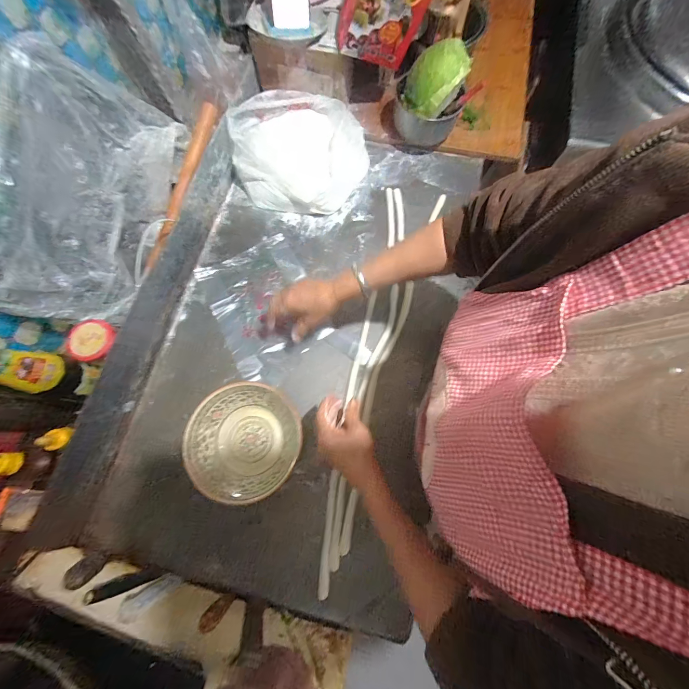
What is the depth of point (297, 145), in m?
0.655
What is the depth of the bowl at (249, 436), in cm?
55.9
